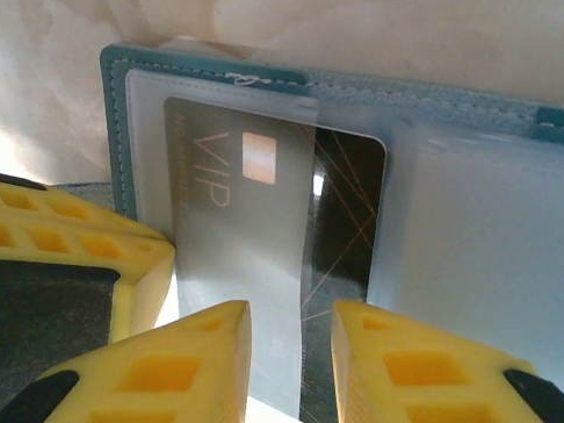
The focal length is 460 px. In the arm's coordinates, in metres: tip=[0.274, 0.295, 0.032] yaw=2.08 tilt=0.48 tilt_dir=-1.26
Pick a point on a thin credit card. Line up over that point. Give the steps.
Thin credit card: at (274, 196)
Where the gripper would land: (317, 286)
Error right in the picture ~ -0.011 m
Error up in the picture ~ 0.020 m
Picture right, in the arm's axes = (cos(yaw), sin(yaw)) = (cos(2.08), sin(2.08)) = (-0.487, 0.873)
Picture up, in the arm's axes = (-sin(yaw), cos(yaw)) = (-0.873, -0.487)
Move = error right * picture right + error up * picture up = -0.011 * (-0.487, 0.873) + 0.020 * (-0.873, -0.487) = (-0.012, -0.019) m
New position = tip + move = (0.274, 0.295) + (-0.012, -0.019) = (0.262, 0.276) m
Distance to move = sqrt((-0.012)**2 + (-0.019)**2) = 0.022 m
Lined up before moving (within 0.02 m)? 0.022 >= 0.02, so no
